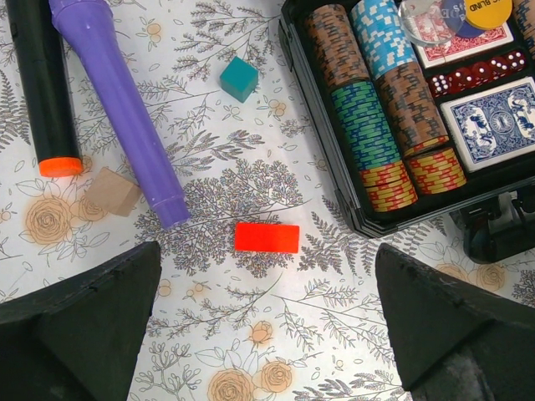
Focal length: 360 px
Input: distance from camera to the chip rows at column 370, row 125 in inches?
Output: Around 11.5 inches
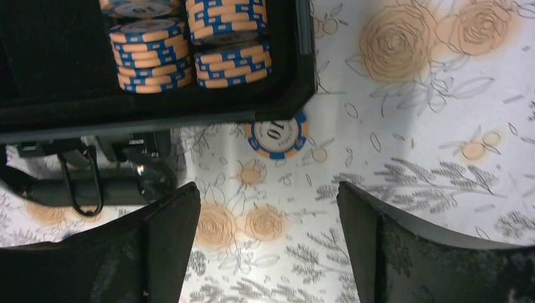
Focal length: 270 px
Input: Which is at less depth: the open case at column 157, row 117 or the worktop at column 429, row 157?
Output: The open case
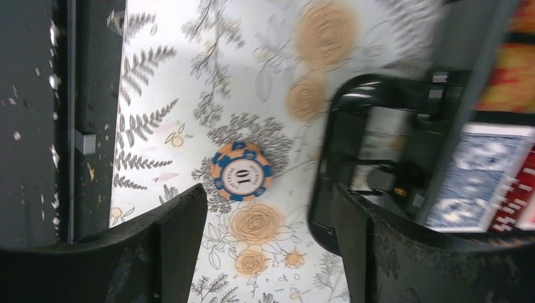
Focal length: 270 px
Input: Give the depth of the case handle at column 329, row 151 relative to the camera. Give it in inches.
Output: Around 7.2 inches
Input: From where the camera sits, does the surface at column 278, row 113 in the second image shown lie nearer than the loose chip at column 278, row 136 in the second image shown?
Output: Yes
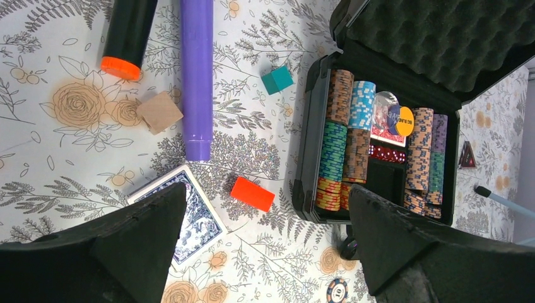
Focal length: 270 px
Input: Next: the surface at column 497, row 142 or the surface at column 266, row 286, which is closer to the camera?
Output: The surface at column 266, row 286
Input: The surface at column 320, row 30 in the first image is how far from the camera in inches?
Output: Around 12.0 inches
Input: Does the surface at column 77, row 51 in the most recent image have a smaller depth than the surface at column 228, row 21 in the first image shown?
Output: Yes
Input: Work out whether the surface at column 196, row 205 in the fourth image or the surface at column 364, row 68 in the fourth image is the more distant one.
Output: The surface at column 364, row 68 in the fourth image
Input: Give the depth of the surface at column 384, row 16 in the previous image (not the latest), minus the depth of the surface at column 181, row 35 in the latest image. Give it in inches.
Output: -4.1 inches
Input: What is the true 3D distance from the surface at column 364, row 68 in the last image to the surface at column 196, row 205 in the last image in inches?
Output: Around 10.8 inches
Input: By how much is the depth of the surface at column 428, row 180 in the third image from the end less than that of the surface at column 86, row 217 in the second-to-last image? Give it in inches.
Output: 1.4 inches
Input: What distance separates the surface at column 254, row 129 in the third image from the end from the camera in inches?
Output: Around 6.9 inches
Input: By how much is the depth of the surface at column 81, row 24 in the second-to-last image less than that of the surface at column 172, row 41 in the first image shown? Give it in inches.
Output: 7.7 inches
